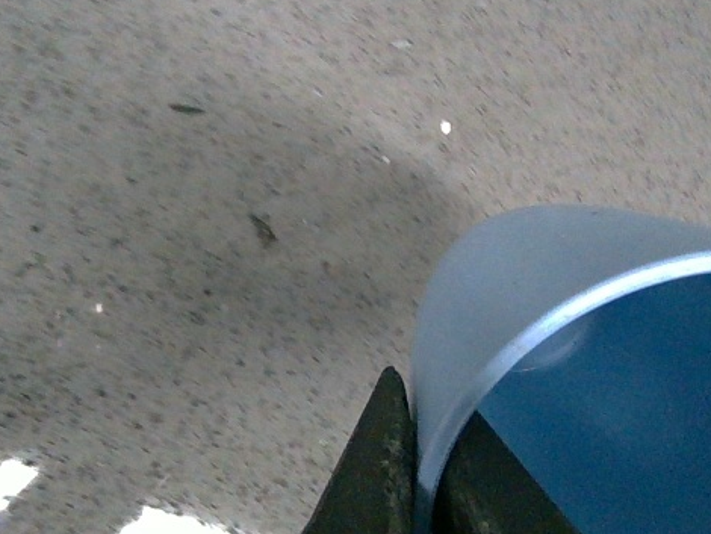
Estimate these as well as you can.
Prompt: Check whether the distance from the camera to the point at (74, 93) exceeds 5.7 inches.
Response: Yep

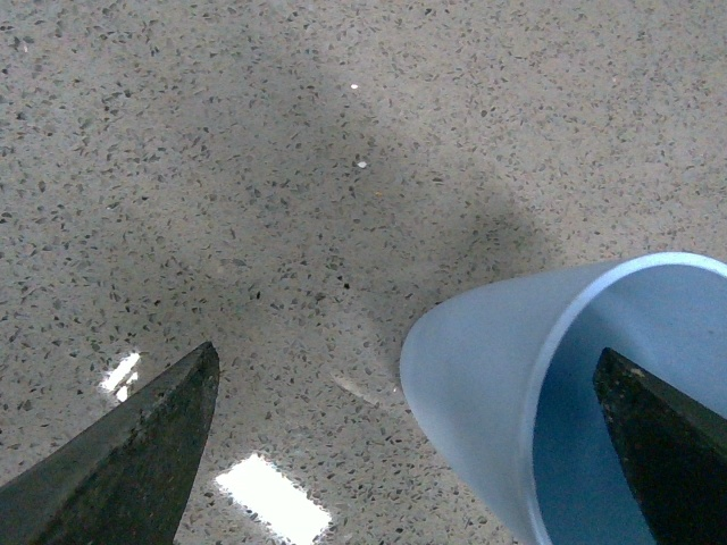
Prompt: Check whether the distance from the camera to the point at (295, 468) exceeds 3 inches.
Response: Yep

